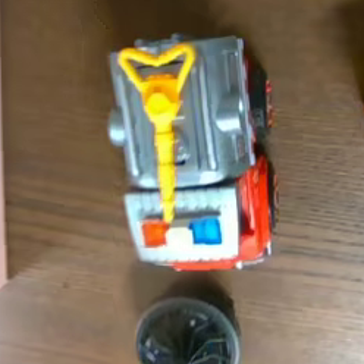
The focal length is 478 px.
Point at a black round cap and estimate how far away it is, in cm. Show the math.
Pixel: (187, 342)
Endpoints: (137, 344), (240, 344)
Apparent size = 240 - 137 = 103 px
Actual size ≈ 5.0 cm
Depth = focal length * actual size / apparent size = 478 * 5.0 / 103 = 23.2 cm
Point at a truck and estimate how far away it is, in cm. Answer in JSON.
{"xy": [187, 156], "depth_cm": 16.3}
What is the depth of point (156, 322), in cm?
23.1
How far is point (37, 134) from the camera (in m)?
0.248
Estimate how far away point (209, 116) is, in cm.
16.1
